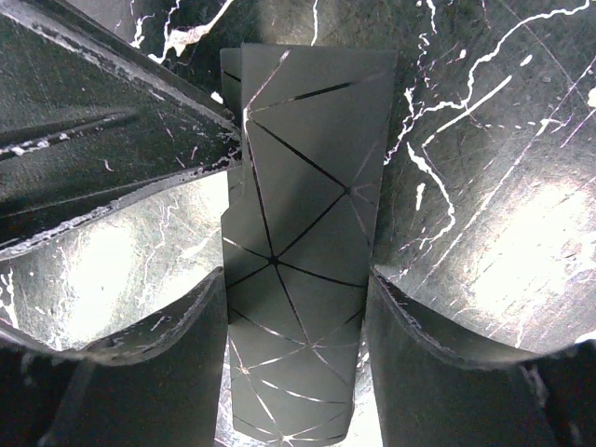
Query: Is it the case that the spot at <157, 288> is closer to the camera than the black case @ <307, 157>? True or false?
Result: false
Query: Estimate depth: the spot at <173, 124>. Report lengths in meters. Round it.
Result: Around 0.10 meters.
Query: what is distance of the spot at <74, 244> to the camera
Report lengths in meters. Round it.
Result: Estimated at 0.20 meters.
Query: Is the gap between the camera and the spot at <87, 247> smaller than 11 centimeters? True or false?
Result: false
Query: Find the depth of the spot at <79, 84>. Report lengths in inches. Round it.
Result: 3 inches from the camera.
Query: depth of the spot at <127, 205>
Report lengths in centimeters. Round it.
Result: Around 10 centimeters.
